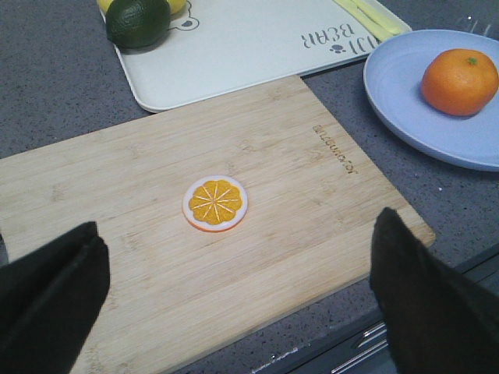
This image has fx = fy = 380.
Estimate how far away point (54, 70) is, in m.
0.472
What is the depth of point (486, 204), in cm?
35.8
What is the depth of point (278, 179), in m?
0.356
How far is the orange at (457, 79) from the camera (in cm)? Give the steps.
Physical span ~ 6.9 cm
Opposite edges: (436, 58), (483, 105)
Apparent span = sqrt((483 - 436)**2 + (105 - 58)**2) = 66 px
Depth = focal length * physical span / apparent span = 380 * 6.9 / 66 = 39.7 cm
